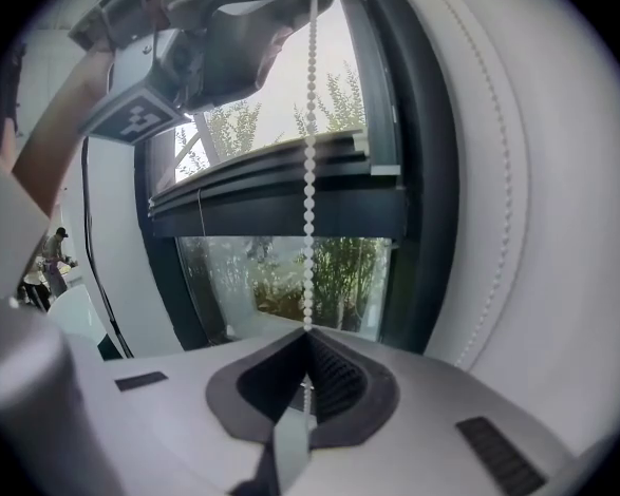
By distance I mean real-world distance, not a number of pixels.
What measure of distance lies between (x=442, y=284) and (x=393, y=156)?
5.49 inches

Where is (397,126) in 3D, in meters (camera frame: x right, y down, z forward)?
(0.096, -0.135, 0.137)

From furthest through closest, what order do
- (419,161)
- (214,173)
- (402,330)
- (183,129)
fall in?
(183,129) > (214,173) > (402,330) > (419,161)

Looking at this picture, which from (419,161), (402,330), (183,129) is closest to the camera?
(419,161)

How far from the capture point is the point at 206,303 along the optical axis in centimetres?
61.2

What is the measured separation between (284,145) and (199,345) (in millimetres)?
869

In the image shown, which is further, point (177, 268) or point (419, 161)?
point (177, 268)

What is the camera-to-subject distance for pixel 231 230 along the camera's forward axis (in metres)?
0.277

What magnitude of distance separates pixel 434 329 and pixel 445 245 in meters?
0.094

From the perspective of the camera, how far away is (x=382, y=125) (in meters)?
0.140

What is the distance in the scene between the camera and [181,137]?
454 mm

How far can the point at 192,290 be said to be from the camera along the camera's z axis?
1.984 feet

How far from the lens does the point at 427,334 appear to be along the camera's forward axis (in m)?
0.140

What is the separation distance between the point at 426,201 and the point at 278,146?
19.4 cm

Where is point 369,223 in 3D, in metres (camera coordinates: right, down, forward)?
(0.074, -0.031, 0.190)

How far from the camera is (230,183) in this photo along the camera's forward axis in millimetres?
234

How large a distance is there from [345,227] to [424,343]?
0.172m

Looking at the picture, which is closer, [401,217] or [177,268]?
[401,217]

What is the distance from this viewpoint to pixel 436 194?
111 millimetres

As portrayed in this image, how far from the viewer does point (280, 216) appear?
9.16 inches

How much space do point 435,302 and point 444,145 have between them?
14.7 centimetres

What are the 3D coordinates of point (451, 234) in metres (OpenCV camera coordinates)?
(0.125, -0.012, 0.113)

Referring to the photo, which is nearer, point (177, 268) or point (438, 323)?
point (438, 323)
